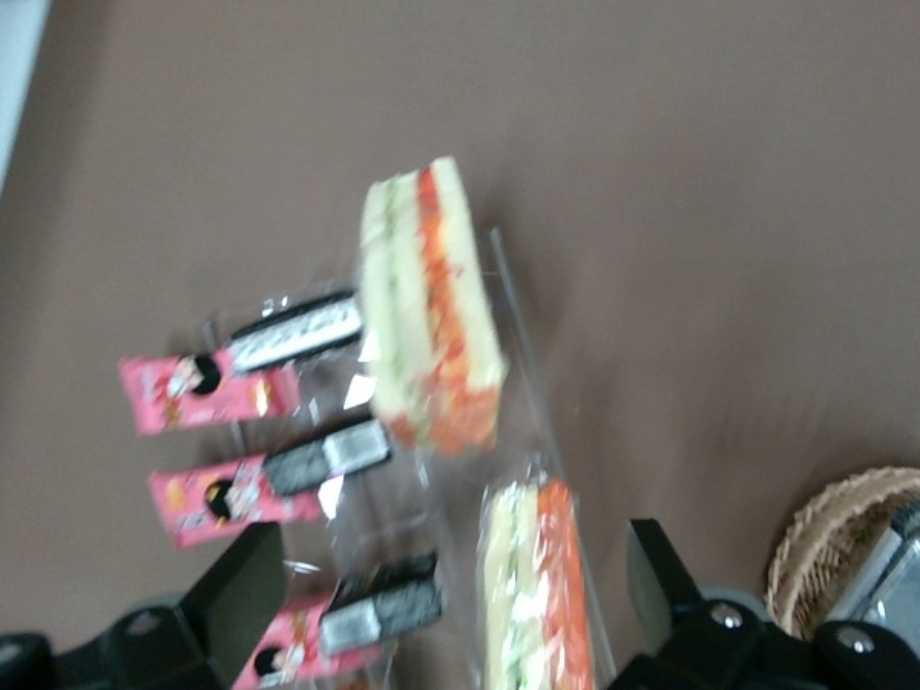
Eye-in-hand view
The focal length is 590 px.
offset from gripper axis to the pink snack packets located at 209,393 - 19 centimetres to the left; 3 centimetres down.
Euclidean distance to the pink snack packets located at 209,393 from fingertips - 32 centimetres.
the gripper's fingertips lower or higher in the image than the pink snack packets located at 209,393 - Lower.
